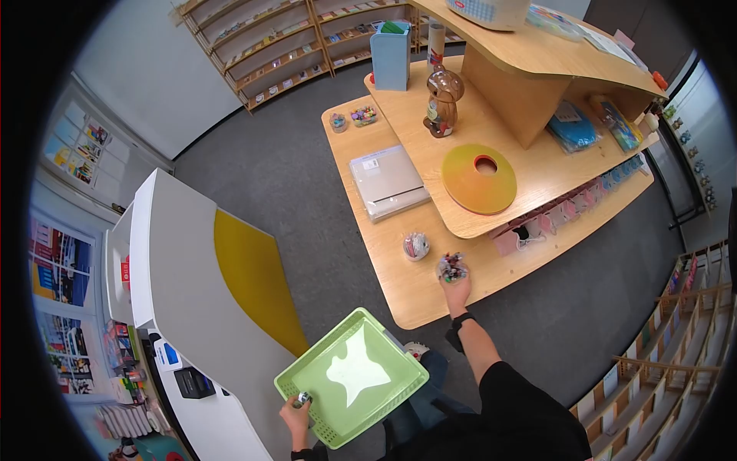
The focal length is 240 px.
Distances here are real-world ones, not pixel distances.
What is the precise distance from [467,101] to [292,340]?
1.599 meters

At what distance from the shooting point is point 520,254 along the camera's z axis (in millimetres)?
755

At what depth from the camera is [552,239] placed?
2.521 ft

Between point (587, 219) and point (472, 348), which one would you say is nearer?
point (472, 348)

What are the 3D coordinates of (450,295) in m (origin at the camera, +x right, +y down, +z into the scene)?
(0.165, 0.146, 0.605)

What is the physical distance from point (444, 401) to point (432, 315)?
0.287 meters

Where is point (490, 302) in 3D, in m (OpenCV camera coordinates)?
(0.603, 0.368, 1.279)

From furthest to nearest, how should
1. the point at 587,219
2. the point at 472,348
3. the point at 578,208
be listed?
the point at 587,219 > the point at 578,208 > the point at 472,348

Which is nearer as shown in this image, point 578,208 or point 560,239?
point 578,208

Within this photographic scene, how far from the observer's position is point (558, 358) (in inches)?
44.56

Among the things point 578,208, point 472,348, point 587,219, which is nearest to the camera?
point 472,348

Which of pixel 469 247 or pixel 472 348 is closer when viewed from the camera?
pixel 472 348

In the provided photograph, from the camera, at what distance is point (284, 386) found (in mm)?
513

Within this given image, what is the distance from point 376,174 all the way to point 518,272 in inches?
23.98

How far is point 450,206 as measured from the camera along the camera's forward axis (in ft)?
1.603

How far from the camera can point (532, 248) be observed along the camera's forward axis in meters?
0.760

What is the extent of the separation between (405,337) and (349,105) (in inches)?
48.91

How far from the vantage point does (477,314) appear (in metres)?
1.271

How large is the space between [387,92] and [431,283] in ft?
1.988

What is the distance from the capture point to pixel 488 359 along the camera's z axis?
36.4cm

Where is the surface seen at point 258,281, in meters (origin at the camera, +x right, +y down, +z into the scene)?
(-0.638, 0.197, 1.023)

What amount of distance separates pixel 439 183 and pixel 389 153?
1.201 ft

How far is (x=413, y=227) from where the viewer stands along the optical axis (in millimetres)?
789
